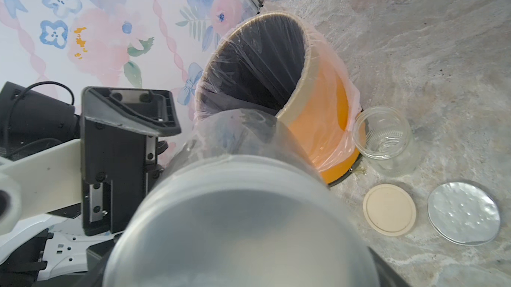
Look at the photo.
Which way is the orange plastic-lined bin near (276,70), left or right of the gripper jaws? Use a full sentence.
To reach the orange plastic-lined bin, the hand has to go right.
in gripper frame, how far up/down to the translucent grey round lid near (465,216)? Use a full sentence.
The up/down offset of the translucent grey round lid near (465,216) from the tool axis, in the gripper frame, is 19.5 cm down.
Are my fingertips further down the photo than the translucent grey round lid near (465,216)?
Yes.
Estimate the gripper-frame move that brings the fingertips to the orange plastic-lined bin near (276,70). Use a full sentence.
The fingertips will meet the orange plastic-lined bin near (276,70) after a gripper-frame move of 5.4 cm right, 5.6 cm down and 42.8 cm forward.
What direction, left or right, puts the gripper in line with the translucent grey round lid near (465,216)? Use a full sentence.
Measured against the claw, the translucent grey round lid near (465,216) lies right.
